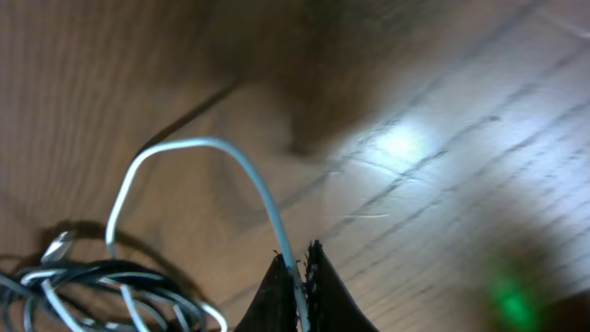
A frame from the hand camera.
From where the camera stands, is the spot at (237, 244) or the spot at (318, 84) closer?
Answer: spot at (318, 84)
From where the camera stands, is the spot at (190, 198) or the spot at (568, 160) closer?
Answer: spot at (568, 160)
From where the camera stands, is the spot at (542, 257) or the spot at (244, 49) closer?
Answer: spot at (244, 49)
What is the distance between the camera and the spot at (432, 50), in mm?
Answer: 93
How much distance lies between the spot at (237, 244) and the spot at (542, 257), point to point, in mm?
Answer: 132
